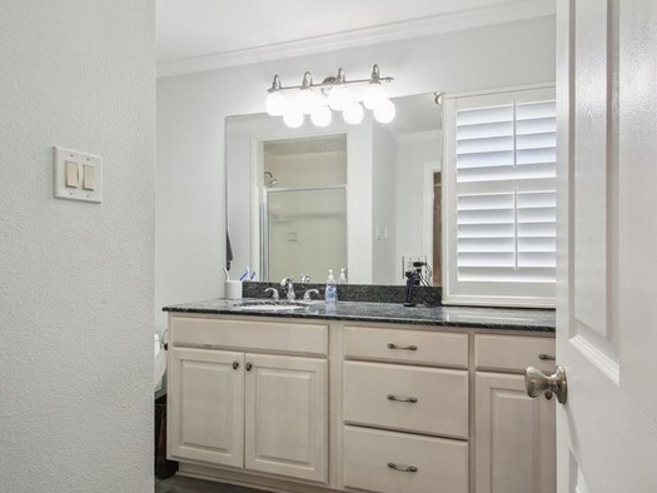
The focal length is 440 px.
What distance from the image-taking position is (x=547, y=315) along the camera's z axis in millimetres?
1973

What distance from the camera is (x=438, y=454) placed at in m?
1.79

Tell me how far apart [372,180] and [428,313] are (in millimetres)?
891

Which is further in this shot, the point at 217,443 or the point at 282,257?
the point at 282,257

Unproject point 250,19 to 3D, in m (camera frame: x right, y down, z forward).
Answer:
(-0.42, -1.24, 2.43)

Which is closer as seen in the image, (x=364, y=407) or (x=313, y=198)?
(x=364, y=407)

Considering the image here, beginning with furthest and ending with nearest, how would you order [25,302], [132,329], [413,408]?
[413,408]
[132,329]
[25,302]

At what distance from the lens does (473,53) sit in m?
2.34

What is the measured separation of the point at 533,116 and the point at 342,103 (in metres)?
1.06

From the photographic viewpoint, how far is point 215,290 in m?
2.93

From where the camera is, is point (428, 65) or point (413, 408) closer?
point (413, 408)

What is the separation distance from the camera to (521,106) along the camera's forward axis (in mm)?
2210

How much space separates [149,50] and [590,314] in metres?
1.15

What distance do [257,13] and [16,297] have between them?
6.66ft

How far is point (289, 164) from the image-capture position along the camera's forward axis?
9.11 ft

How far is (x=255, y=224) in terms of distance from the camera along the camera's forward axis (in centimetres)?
285

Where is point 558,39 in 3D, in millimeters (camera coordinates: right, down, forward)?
(417, -375, 766)

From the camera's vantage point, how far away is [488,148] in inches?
89.0

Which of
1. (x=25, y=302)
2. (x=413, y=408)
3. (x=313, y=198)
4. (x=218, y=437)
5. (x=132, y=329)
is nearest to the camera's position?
(x=25, y=302)

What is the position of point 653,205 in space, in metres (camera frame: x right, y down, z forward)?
(0.29, -0.04, 0.37)

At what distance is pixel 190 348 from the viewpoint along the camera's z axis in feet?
7.55

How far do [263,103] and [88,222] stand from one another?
80.3 inches

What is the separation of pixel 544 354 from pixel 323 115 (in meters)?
1.80
